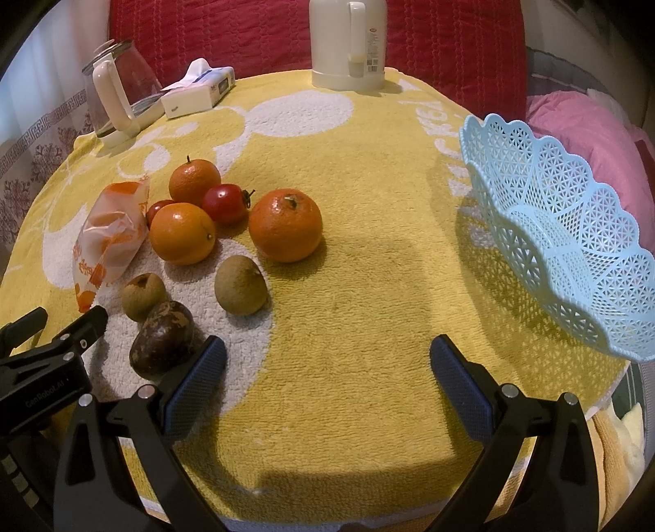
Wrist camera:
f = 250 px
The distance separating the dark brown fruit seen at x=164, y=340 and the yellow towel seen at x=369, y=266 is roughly 110 mm.
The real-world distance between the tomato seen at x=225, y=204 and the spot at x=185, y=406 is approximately 116 mm.
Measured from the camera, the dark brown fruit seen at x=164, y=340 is 89 mm away.
